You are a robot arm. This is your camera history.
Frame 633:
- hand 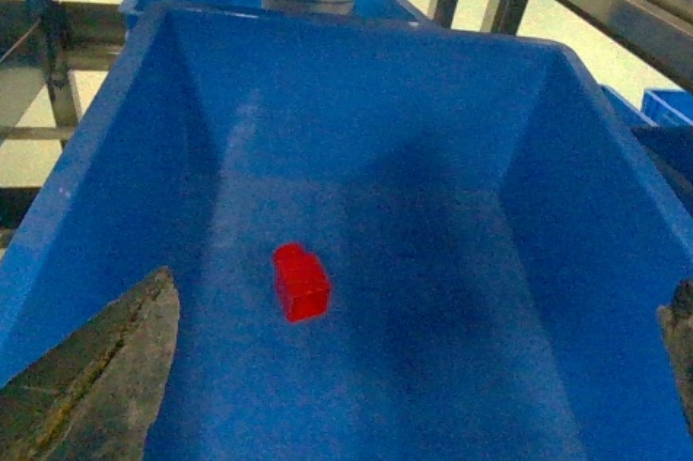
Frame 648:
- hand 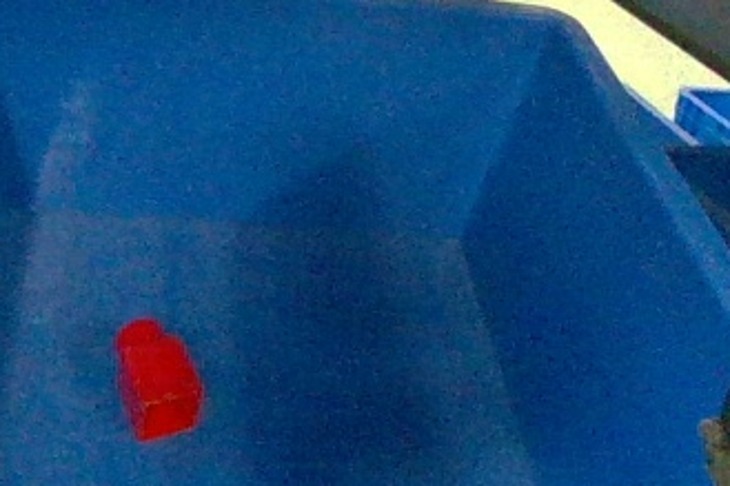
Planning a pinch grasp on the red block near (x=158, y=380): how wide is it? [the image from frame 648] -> ~4.1 cm
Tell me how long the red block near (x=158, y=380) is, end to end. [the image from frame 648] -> ~6.5 cm
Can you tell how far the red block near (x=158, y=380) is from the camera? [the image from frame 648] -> ~44.8 cm
